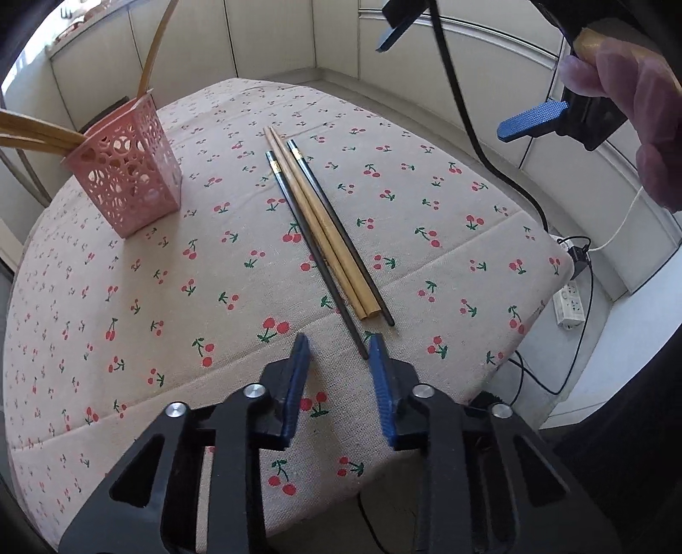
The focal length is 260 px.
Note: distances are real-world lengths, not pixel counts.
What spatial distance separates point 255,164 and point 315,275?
138mm

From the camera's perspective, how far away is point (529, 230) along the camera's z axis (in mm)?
169

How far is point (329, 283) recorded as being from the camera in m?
0.146

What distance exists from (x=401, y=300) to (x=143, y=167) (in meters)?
0.208

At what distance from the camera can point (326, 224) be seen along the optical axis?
0.165 m

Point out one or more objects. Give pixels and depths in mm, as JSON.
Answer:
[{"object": "cherry tablecloth", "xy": [426, 192], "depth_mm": 189}]

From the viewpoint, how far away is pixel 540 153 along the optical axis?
435 millimetres

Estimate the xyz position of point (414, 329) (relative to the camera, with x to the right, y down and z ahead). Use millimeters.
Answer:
(38, 27, 133)

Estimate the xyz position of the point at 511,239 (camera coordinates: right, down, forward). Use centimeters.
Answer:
(12.6, -2.9, 16.4)

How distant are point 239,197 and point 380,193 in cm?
11.1

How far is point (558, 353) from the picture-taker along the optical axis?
35.8cm

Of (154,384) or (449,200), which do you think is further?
(449,200)

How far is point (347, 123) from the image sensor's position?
25.6 centimetres

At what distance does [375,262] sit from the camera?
155 mm

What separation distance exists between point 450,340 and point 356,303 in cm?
5.5

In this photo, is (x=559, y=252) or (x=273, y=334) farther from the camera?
(x=559, y=252)

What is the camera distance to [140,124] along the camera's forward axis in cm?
12.0

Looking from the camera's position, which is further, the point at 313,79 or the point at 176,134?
the point at 313,79
